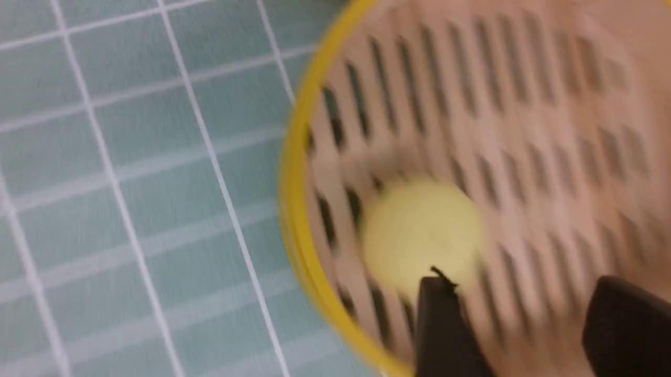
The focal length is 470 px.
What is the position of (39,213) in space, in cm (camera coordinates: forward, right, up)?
(23.3, -14.6, -0.9)

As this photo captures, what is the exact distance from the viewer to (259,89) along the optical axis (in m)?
0.254

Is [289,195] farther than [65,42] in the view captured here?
No

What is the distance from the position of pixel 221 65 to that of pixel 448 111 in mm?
121

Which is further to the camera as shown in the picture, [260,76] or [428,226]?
[260,76]

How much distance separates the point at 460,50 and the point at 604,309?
0.568 feet

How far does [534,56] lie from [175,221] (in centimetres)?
20.8

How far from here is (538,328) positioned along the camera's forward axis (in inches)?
9.25

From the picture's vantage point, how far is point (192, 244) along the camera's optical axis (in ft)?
0.800

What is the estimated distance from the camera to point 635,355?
3.77 inches

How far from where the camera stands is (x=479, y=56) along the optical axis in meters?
0.248

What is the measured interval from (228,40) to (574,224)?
20.5 cm

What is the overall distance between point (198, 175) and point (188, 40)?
7.2cm

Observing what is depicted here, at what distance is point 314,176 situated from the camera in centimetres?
21.8

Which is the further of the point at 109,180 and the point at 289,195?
the point at 109,180

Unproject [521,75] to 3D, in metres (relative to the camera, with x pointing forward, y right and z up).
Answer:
(0.251, 0.097, 0.063)

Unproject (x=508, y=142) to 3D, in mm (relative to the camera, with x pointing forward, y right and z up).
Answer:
(244, 88, 27)

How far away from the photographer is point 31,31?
23.8 cm

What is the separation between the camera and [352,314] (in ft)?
0.688

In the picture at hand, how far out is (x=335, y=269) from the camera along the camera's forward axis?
8.36 inches

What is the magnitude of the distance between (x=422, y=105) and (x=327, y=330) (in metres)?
0.128
